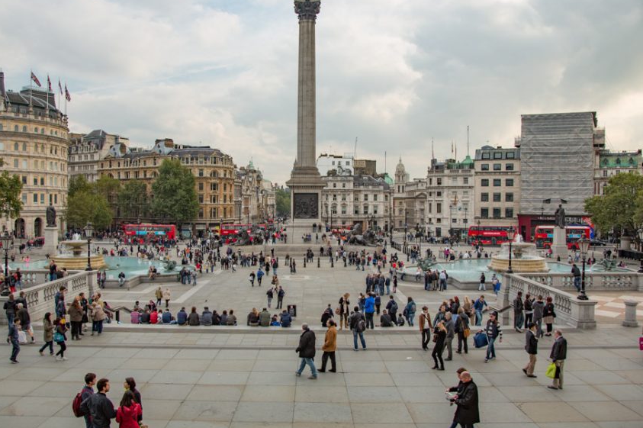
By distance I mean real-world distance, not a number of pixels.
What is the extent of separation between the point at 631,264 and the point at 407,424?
44.2 m

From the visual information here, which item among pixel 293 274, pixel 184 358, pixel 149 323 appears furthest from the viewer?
pixel 293 274

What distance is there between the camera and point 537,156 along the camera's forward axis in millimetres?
79430

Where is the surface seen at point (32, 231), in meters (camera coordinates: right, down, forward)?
(-42.90, 2.62, 74.57)

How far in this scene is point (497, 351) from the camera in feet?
50.0

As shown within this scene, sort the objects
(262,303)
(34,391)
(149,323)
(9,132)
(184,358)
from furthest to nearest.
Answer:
(9,132)
(262,303)
(149,323)
(184,358)
(34,391)

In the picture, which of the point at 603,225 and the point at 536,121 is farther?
the point at 536,121

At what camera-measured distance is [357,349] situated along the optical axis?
50.3ft

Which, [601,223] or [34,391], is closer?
[34,391]

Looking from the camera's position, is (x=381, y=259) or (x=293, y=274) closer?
(x=293, y=274)

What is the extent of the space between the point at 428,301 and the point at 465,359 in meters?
13.7

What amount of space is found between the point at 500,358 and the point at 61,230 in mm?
78962

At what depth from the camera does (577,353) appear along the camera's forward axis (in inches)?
588

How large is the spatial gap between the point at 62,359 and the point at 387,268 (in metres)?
33.6

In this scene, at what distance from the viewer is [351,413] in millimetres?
10570

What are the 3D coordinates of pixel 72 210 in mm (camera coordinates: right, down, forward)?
(-36951, -551, 74544)

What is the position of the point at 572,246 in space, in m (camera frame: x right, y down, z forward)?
(26.48, 3.47, 53.99)

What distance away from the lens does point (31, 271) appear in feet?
93.8

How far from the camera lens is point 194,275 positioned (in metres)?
34.8

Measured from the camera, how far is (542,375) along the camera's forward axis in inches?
509

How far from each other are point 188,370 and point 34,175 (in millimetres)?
73957

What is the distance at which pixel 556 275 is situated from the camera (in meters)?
26.1

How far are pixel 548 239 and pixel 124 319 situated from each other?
5820 cm
